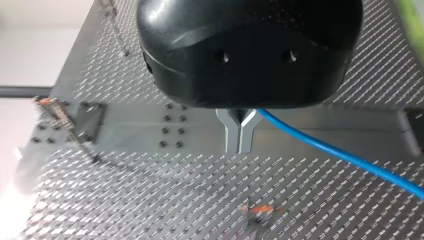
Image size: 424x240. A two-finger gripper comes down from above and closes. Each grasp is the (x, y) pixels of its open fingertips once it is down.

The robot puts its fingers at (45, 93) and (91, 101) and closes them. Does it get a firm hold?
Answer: No

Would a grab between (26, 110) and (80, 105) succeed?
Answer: Yes

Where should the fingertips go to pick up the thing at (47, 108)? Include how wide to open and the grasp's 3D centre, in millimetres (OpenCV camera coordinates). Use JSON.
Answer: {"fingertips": [[43, 130], [67, 99]], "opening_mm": 60, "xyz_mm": [-234, -22, 449]}

